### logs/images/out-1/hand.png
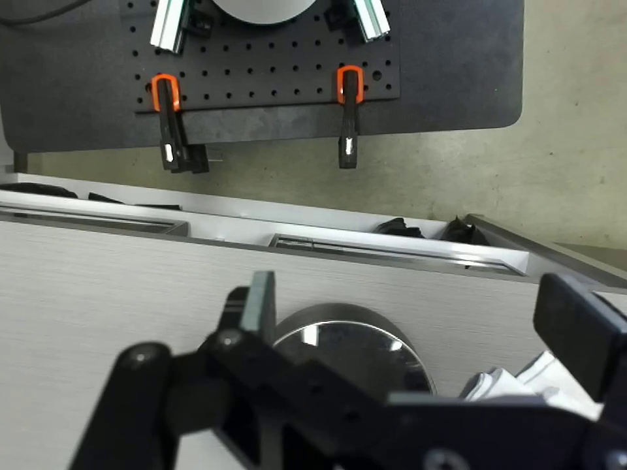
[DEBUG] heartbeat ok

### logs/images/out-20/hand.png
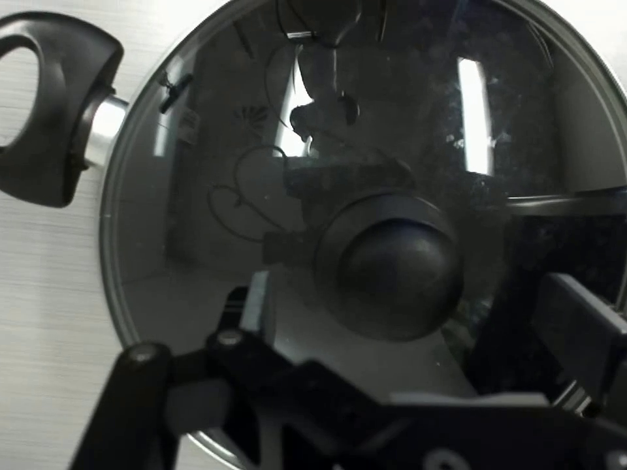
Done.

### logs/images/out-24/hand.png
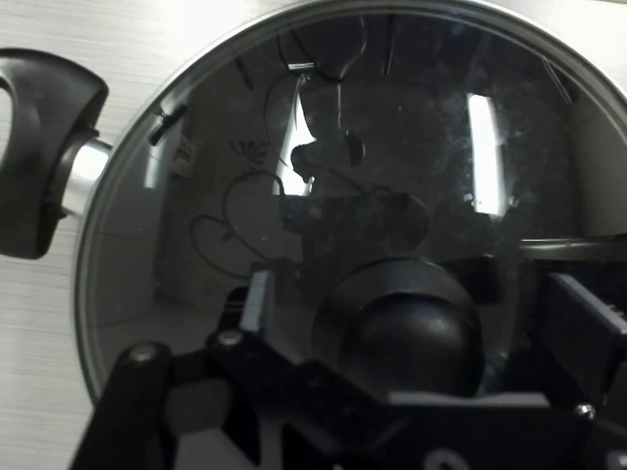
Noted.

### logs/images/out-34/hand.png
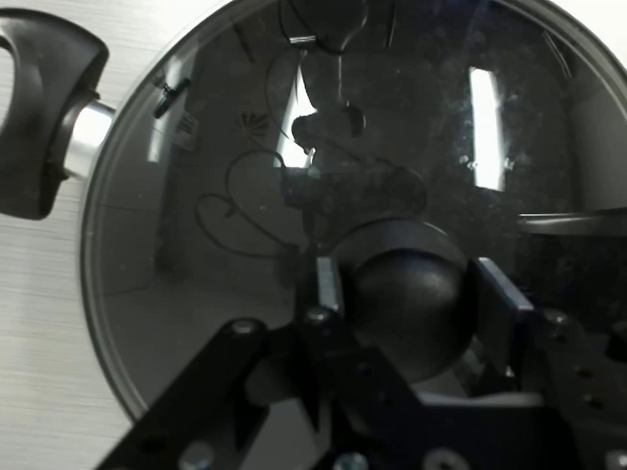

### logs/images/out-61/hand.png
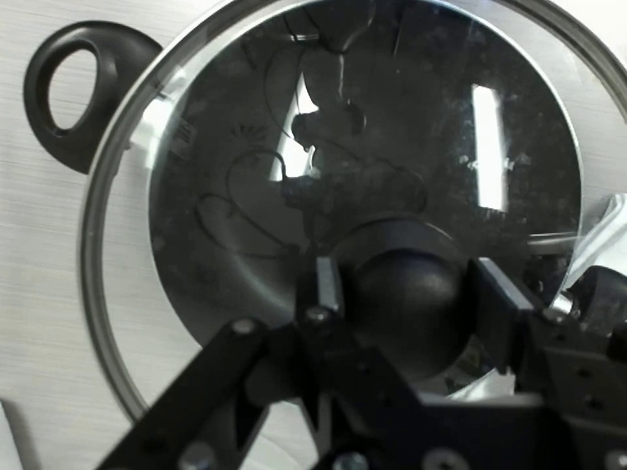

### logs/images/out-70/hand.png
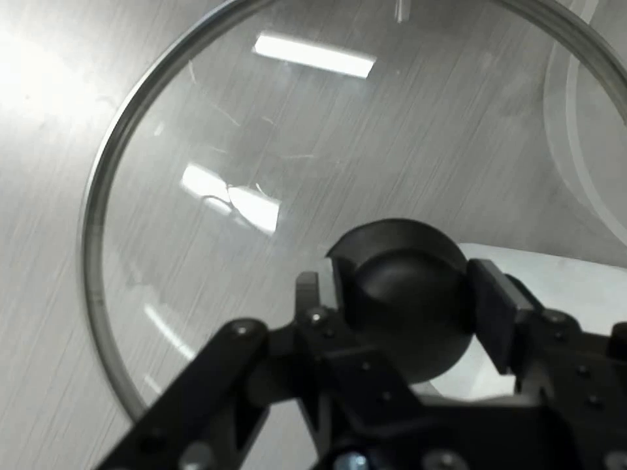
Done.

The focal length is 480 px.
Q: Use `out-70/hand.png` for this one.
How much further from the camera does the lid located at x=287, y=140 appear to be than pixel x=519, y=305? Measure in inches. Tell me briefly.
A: 8.0 in farther.
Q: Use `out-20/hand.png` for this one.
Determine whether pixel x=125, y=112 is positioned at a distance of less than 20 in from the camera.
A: yep
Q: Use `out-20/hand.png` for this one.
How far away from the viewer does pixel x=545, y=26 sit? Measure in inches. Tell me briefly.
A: About 7.6 in.
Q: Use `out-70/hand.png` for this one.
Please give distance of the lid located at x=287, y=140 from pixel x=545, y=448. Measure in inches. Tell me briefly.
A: Just about 11.0 in.
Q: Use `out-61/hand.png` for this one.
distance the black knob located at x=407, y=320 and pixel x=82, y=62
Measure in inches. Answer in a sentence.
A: The distance is about 12.4 in.
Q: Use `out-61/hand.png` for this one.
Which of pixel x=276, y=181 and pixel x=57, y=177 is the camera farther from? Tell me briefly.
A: Farther: pixel x=57, y=177
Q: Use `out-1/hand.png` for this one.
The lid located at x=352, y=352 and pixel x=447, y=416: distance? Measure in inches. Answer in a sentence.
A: That's roughly 20.1 in.
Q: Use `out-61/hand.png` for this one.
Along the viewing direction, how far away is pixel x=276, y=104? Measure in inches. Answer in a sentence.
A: It's roughly 7.6 in from the lens.
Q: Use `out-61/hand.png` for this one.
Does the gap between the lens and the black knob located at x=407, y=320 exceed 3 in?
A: yep
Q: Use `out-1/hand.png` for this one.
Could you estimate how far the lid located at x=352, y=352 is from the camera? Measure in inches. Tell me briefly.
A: Approximately 23.3 in.
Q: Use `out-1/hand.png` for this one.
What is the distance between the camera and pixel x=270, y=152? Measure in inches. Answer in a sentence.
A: It's about 61.9 in away.
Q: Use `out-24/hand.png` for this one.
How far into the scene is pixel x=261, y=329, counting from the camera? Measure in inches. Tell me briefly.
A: Somewhere near 4.9 in.
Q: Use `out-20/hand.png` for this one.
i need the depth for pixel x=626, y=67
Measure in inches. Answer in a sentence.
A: It's about 12.0 in away.
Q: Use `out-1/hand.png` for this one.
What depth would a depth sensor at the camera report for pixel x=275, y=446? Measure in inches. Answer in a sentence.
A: I'd say 3.8 in.
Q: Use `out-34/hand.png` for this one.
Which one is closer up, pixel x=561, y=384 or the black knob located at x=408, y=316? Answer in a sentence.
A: Pixel x=561, y=384 is closer to the camera.
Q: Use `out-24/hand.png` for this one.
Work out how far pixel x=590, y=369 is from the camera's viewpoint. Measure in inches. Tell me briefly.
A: About 5.2 in.
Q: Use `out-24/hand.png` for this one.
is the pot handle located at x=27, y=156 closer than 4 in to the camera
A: nope
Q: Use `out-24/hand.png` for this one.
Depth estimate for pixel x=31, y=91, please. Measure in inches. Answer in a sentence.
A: The depth is 7.1 in.
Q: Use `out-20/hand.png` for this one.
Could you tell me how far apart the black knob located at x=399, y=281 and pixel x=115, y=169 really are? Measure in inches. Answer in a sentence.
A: It's about 5.1 in.
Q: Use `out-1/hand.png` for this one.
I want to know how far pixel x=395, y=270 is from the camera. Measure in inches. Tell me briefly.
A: Depth: 26.8 in.
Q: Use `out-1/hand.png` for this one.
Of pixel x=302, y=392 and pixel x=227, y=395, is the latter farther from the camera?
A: yep
